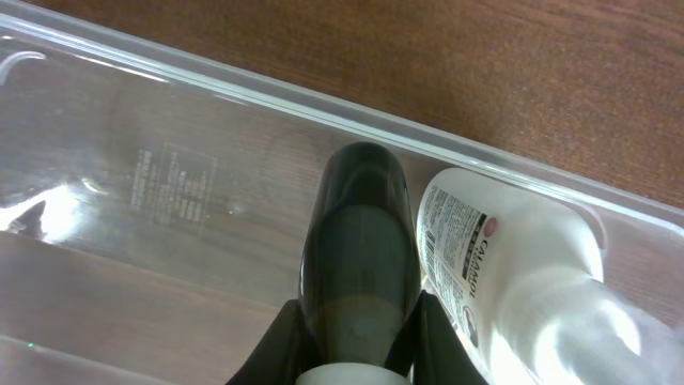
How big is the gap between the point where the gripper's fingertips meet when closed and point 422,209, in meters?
0.10

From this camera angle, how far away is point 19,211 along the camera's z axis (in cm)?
20.2

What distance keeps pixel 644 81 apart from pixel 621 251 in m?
0.09

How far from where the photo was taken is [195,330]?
215mm

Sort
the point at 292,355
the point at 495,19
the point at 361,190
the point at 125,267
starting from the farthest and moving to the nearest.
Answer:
the point at 125,267
the point at 495,19
the point at 361,190
the point at 292,355

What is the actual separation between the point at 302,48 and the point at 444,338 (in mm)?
157

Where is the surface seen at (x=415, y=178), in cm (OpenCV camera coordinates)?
(4.2, -0.7, 19.2)

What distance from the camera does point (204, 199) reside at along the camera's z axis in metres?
0.20

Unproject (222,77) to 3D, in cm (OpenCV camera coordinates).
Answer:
(-6.2, -6.1, 18.4)

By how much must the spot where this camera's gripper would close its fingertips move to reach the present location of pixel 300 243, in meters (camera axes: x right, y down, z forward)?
(-0.022, -0.005, 0.107)

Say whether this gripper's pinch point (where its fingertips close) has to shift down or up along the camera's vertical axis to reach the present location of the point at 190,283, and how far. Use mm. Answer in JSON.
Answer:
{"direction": "down", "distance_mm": 21}

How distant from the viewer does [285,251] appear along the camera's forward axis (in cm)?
20.3

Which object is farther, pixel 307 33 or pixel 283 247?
pixel 283 247

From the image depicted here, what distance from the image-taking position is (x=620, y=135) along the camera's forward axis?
186 millimetres

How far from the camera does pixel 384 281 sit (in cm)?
8.1

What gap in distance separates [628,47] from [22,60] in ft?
1.05

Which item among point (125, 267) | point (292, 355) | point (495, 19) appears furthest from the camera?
point (125, 267)

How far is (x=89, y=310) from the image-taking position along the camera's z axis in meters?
0.21

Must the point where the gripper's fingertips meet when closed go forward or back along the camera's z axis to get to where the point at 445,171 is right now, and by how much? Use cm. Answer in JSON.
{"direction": "forward", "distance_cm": 9.3}

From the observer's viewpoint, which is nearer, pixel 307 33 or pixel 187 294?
pixel 307 33

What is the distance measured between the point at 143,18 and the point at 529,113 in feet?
0.69

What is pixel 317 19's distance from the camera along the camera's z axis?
0.582 ft

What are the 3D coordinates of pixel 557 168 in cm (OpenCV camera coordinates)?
(12.0, -1.3, 19.0)

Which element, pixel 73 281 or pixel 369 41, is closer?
pixel 369 41

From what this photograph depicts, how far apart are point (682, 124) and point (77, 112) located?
12.93 inches

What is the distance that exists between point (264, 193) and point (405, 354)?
0.472 ft

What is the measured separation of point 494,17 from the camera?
0.18 metres
